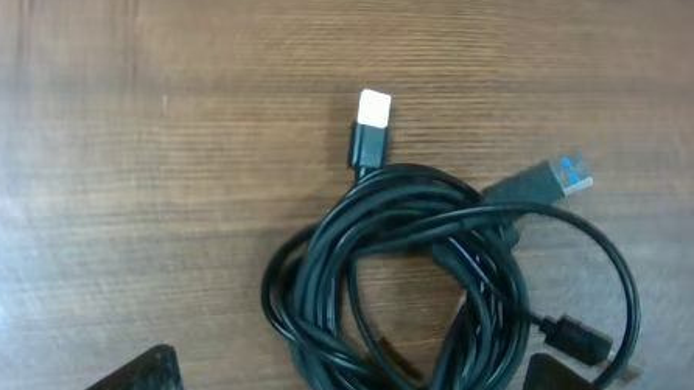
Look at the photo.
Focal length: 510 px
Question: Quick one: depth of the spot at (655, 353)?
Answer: Close to 20.5 centimetres.

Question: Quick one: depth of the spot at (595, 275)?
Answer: Close to 20.8 centimetres.

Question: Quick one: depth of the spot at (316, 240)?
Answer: Close to 17.8 centimetres.

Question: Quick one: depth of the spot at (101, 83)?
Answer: Close to 18.8 centimetres.

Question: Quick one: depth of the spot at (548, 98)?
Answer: Close to 22.1 centimetres.

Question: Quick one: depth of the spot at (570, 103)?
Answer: Close to 22.3 centimetres.

